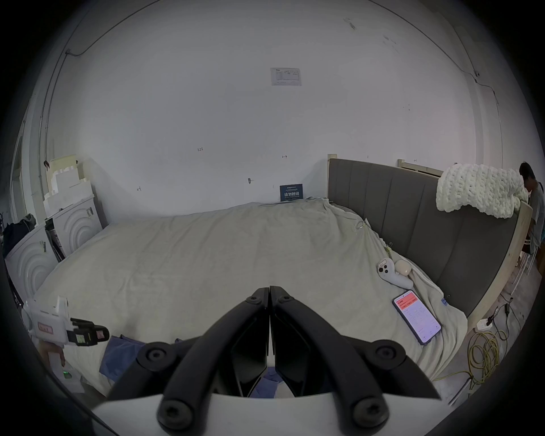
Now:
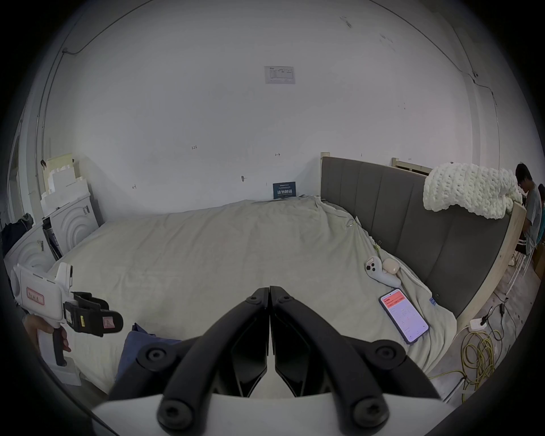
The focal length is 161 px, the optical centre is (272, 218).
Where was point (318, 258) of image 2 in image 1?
[330, 261]
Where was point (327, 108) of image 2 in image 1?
[334, 109]
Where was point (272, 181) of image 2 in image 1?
[279, 183]
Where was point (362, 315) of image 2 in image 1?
[376, 317]
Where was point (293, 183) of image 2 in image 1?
[300, 185]
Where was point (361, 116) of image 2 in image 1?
[367, 118]
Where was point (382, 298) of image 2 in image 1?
[396, 300]
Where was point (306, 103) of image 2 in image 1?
[312, 105]
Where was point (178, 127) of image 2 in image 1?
[184, 128]
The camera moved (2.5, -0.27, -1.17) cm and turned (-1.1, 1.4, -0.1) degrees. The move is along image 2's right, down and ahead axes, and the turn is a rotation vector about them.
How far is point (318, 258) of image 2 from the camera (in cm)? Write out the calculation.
In image 1: (330, 261)
Lens distortion: small
With the camera's turn undone = (330, 261) rotated by (1.1, -1.4, 0.1) degrees = (325, 257)
Shift in x = 325 - 318 = 7 px, too small to triangulate
Estimated depth ~ 53.2 cm
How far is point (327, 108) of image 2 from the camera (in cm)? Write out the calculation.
In image 1: (334, 109)
Lens distortion: too large to triangulate
Estimated depth ~ 103.0 cm
